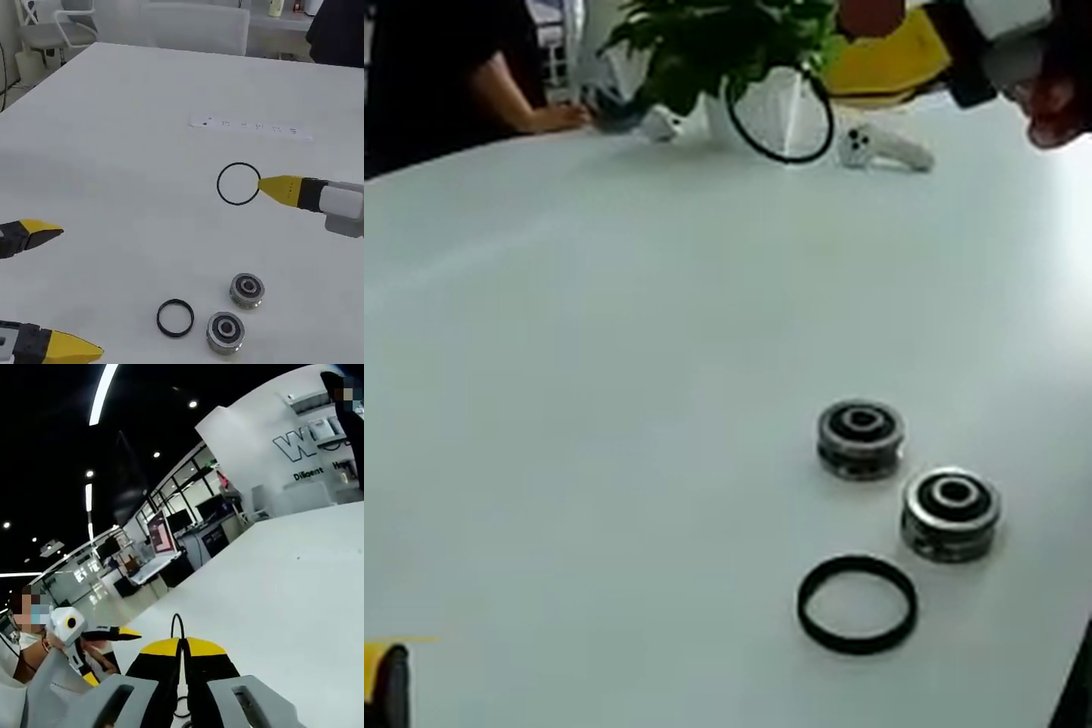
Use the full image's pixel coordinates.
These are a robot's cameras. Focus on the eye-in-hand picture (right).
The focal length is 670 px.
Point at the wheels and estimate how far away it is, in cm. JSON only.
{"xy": [862, 438], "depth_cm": 30.6}
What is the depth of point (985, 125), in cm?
123.8
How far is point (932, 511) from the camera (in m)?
0.260
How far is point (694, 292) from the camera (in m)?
0.498
